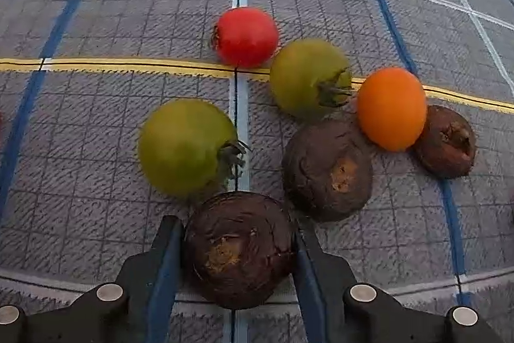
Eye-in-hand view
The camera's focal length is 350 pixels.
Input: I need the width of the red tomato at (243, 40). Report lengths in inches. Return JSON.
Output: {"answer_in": 1.2}
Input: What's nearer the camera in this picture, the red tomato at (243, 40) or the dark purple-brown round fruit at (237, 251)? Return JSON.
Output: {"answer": "dark purple-brown round fruit"}
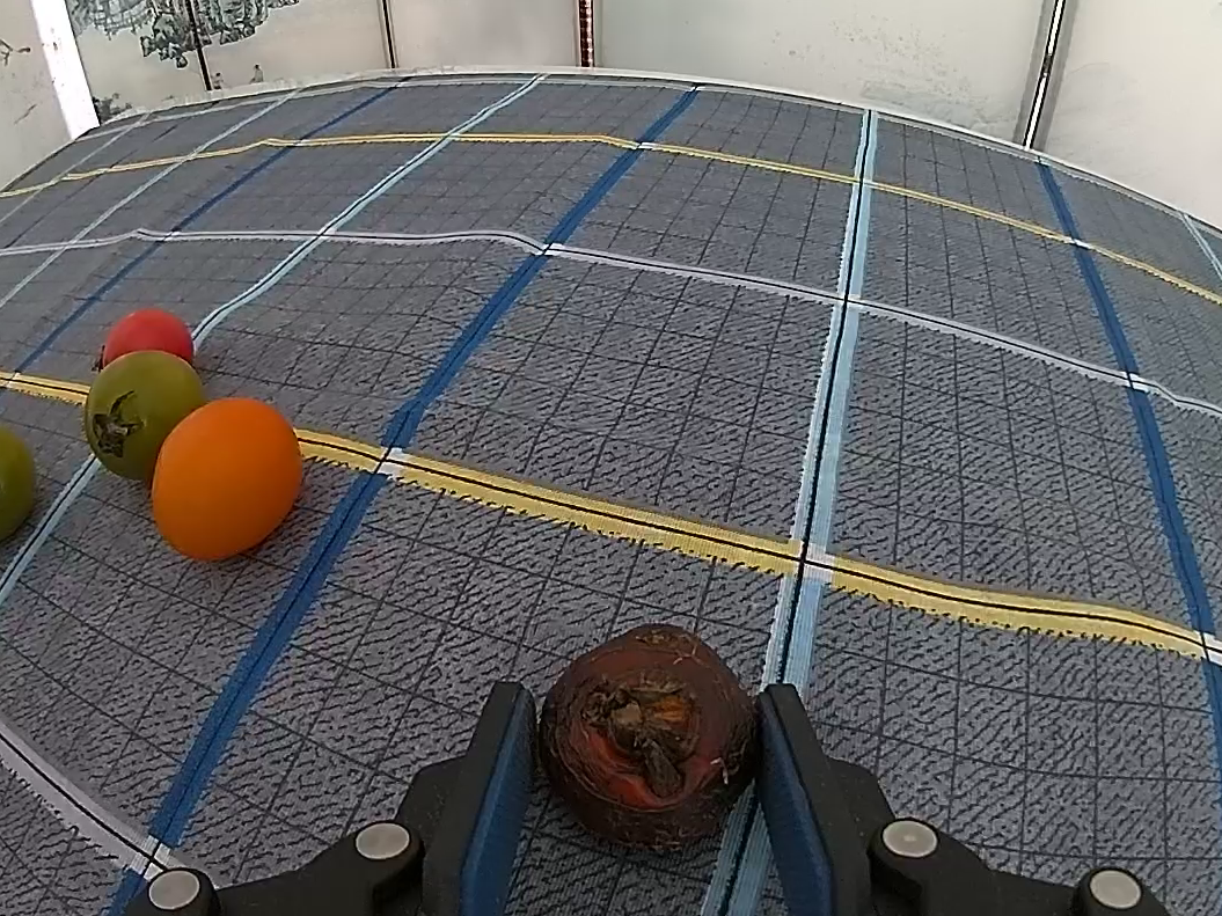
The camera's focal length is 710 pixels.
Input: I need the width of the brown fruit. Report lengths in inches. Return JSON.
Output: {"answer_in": 1.3}
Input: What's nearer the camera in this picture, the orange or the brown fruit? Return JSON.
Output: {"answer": "brown fruit"}
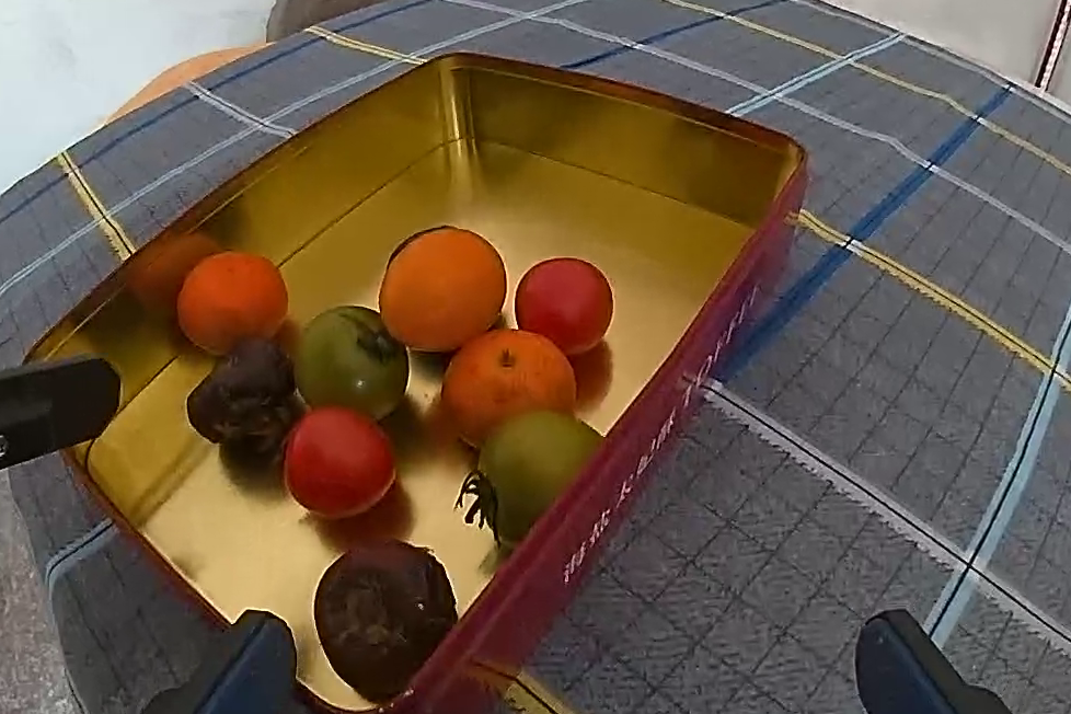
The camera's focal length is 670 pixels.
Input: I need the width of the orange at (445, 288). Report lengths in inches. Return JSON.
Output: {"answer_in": 1.5}
